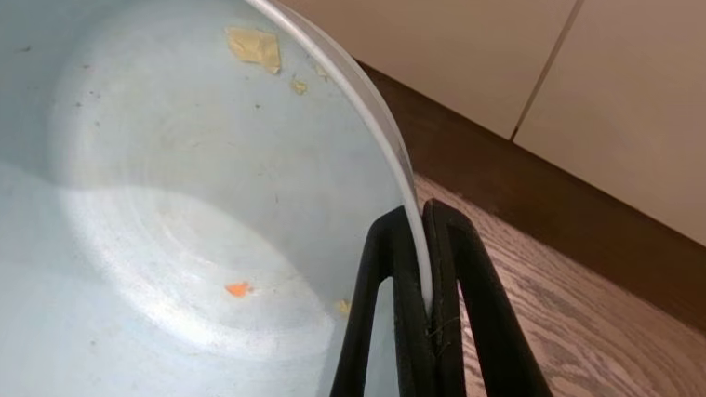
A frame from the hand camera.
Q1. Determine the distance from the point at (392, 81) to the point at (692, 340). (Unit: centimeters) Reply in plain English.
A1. As the crow flies, the point at (392, 81) to the point at (692, 340) is 48.0 cm.

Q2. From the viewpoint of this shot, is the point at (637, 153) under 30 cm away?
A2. No.

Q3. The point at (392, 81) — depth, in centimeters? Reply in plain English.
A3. Measured from the camera, the point at (392, 81) is 78.7 cm away.

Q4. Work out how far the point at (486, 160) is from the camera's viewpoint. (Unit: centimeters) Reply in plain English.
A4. From the lens, the point at (486, 160) is about 75.6 cm away.

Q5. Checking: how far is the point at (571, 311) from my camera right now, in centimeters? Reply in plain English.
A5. The camera is separated from the point at (571, 311) by 68.2 cm.

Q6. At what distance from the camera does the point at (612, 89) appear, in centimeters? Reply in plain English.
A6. The point at (612, 89) is at a depth of 47.2 cm.

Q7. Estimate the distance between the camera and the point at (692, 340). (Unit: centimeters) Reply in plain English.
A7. The range from the camera to the point at (692, 340) is 66.4 cm.

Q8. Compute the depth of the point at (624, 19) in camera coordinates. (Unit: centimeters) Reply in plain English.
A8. From the lens, the point at (624, 19) is about 40.7 cm away.

